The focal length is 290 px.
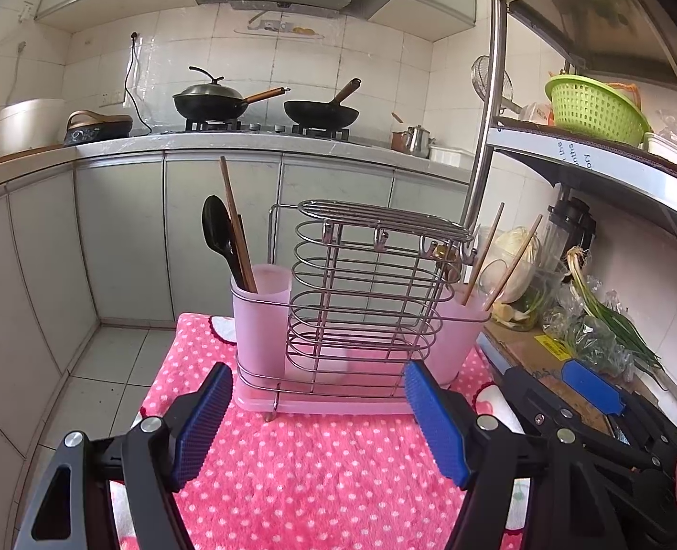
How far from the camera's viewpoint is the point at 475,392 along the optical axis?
1.285 ft

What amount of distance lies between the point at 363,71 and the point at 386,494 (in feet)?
5.465

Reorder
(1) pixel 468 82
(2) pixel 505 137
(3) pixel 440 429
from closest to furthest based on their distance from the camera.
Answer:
(3) pixel 440 429 < (2) pixel 505 137 < (1) pixel 468 82

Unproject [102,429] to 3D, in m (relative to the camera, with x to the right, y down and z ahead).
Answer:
(-0.709, 0.462, 0.580)

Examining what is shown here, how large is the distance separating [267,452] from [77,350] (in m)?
1.045

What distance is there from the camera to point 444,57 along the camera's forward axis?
3.917 ft

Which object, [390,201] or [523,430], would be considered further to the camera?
[390,201]

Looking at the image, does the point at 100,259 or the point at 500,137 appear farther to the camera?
the point at 100,259

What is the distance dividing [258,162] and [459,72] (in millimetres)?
1085

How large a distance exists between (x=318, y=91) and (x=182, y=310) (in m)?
1.216

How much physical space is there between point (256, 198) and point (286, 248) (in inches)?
8.29

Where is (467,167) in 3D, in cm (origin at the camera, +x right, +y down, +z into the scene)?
(52.5, -43.9, 106.0)

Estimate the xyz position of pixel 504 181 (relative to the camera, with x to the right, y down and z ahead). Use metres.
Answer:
(0.627, -0.357, 0.941)

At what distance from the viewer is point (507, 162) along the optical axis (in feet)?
3.010

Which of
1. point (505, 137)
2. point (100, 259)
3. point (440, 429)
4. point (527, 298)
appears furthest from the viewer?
point (100, 259)

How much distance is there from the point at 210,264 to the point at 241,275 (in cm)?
80.5

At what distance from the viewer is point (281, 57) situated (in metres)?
1.155

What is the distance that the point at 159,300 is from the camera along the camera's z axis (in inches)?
39.01

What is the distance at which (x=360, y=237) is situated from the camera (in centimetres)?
107.9

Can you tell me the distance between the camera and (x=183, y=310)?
1.038 metres

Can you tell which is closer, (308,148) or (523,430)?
(523,430)

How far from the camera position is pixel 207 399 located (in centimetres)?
8.6

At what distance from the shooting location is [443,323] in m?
0.304
